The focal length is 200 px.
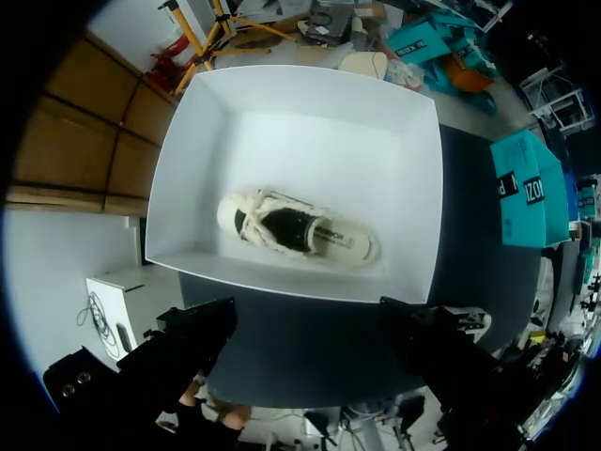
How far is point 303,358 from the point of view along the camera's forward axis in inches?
13.60

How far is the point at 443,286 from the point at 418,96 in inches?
14.58

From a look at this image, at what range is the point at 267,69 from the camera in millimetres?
213

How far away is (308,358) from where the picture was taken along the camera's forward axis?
0.345 m

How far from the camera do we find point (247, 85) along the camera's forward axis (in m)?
0.253

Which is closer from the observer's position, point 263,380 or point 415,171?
point 415,171

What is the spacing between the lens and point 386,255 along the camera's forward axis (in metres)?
0.338

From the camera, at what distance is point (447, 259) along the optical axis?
0.345 meters

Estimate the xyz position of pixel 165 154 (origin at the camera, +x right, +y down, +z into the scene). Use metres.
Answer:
(-0.200, -0.110, 0.213)

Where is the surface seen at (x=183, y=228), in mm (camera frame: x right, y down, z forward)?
(-214, -5, 298)

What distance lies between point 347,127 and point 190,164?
0.972ft

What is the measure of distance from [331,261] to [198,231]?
252 mm

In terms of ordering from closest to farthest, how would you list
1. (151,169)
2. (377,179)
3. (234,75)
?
1. (234,75)
2. (377,179)
3. (151,169)

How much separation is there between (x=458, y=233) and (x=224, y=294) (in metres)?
0.506

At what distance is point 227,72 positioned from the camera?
21.5 centimetres

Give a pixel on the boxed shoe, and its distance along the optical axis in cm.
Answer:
(301, 234), 26.2 cm

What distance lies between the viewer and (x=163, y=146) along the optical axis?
0.204 meters

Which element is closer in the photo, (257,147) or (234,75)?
(234,75)
